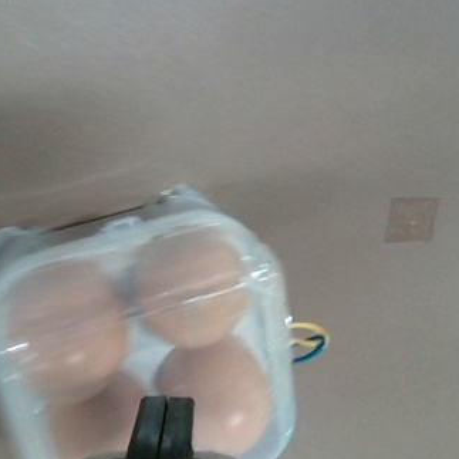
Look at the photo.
In this image, is the egg at pixel (189, 274) narrower than 0.6 inches? True or false?
false
